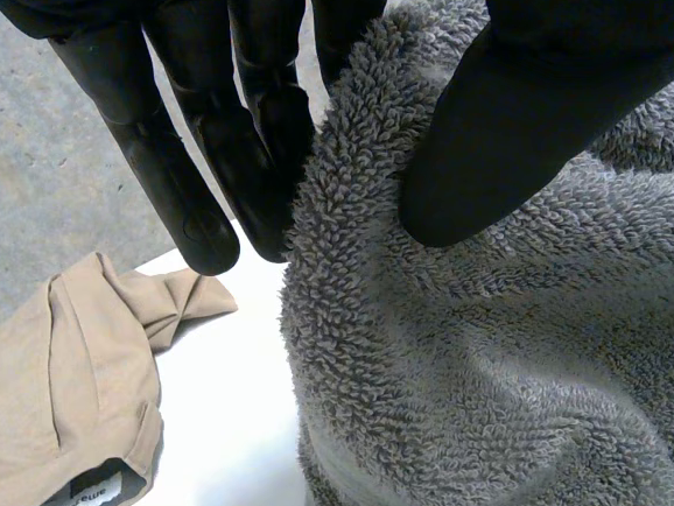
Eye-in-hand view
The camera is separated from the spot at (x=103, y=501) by 24.0cm.
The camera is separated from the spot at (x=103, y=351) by 30.5cm.
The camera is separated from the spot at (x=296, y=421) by 25.8cm.
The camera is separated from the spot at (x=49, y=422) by 27.2cm.
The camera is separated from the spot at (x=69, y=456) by 24.9cm.
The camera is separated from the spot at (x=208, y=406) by 28.9cm.
